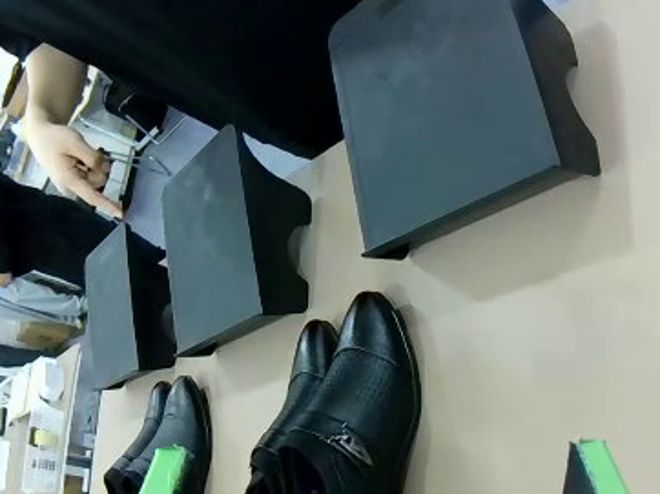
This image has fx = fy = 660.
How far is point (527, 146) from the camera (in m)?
0.47
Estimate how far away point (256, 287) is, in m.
0.73
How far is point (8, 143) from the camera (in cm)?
505.0
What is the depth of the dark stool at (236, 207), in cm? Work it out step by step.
Real size ≈ 24.8 cm
Opposite edges: (228, 128), (249, 329)
Apparent size = sqrt((249 - 228)^2 + (329 - 128)^2) = 202 px
Distance = focal length * real size / apparent size = 660 * 24.8 / 202 = 81.0 cm
